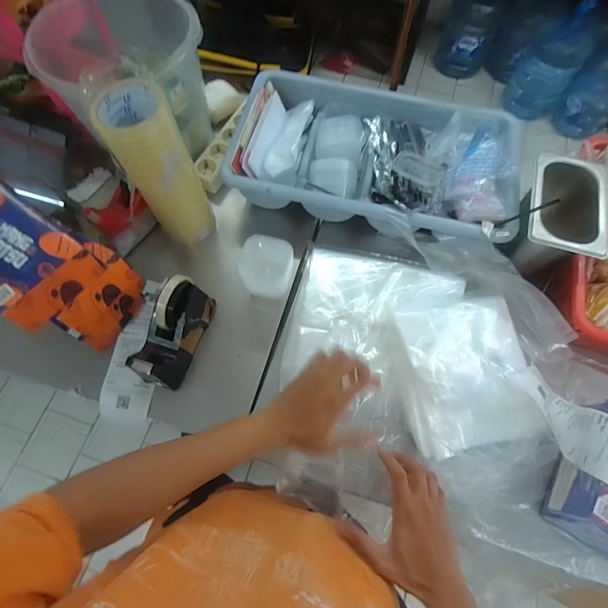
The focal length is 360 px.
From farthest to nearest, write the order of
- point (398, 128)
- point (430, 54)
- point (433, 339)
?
1. point (430, 54)
2. point (398, 128)
3. point (433, 339)

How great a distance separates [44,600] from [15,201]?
16.10 inches

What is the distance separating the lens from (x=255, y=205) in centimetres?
69.6

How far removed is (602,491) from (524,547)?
0.144m

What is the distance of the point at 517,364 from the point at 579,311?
4.53 inches

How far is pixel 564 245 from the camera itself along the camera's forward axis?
1.726 feet

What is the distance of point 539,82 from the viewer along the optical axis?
1876 mm

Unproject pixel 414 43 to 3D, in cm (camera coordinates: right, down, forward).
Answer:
(66.6, -157.0, 216.9)

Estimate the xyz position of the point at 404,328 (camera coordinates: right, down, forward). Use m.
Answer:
(0.156, 0.038, 0.559)

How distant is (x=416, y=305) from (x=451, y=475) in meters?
0.252

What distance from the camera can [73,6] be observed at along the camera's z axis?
64.6 cm

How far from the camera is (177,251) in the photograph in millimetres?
679

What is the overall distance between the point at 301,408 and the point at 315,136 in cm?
51.0

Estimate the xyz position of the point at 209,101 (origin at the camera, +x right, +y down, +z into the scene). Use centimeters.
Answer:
(-19.3, -41.3, 73.4)

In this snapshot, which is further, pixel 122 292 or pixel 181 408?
pixel 181 408

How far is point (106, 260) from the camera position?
48.3cm

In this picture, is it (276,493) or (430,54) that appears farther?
(430,54)

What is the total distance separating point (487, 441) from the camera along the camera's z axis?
0.516 m

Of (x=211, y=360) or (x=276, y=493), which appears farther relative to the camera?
(x=211, y=360)

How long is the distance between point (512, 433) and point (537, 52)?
85.76 inches

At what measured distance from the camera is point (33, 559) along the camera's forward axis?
274 millimetres

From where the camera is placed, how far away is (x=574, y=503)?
1.495ft

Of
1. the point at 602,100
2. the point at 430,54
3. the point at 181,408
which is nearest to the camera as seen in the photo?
the point at 181,408
